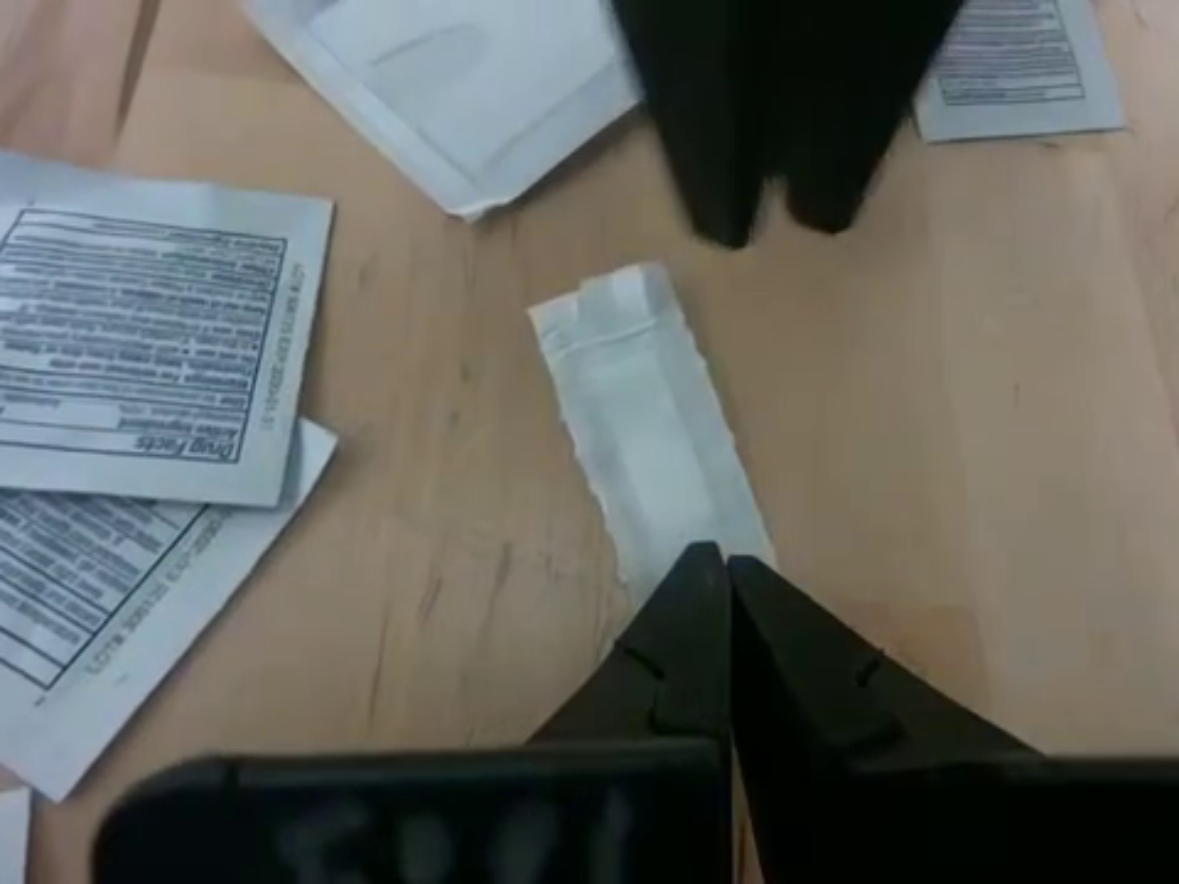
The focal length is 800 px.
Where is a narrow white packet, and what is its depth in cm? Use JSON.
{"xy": [630, 369], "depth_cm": 12.0}
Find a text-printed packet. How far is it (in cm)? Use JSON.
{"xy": [94, 317], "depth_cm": 10.5}
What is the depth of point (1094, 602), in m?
0.122
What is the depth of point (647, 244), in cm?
12.8
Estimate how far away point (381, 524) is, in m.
0.105
